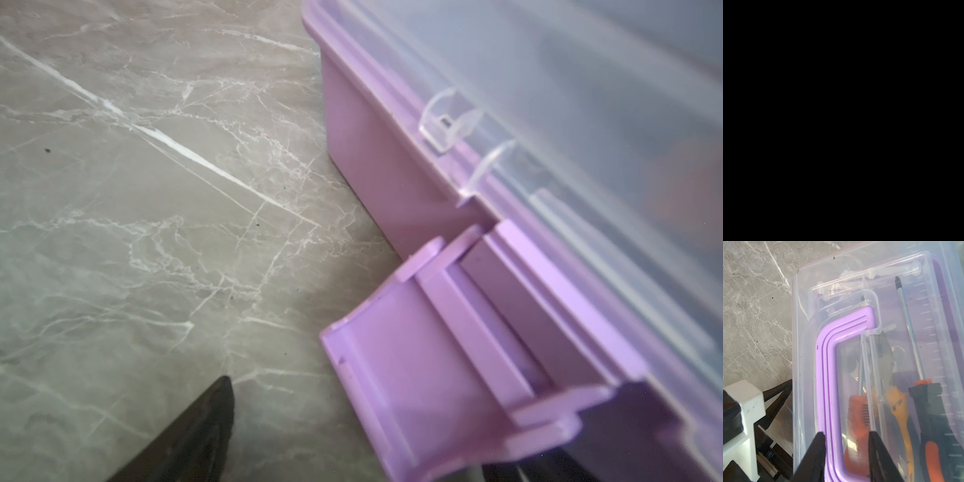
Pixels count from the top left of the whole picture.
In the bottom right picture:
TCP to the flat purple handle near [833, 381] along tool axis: 42 millimetres
